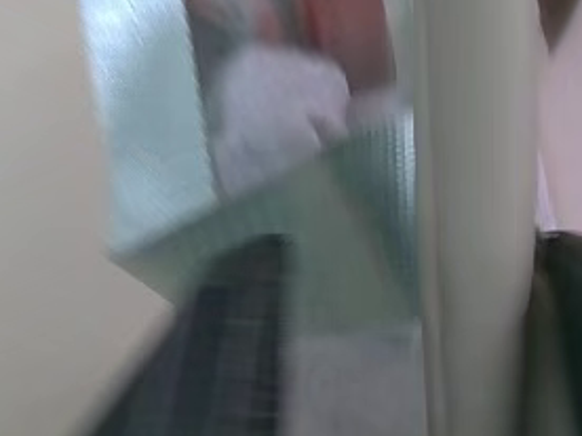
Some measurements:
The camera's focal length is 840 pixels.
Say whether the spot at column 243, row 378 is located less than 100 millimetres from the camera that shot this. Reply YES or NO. YES.
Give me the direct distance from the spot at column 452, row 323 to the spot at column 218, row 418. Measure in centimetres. 2.5 centimetres.
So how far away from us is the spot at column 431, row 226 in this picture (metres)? 0.080 metres.
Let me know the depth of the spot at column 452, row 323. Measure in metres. 0.079 metres.
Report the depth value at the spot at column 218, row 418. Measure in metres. 0.066 metres.
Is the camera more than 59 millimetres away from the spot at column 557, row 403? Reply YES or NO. YES.
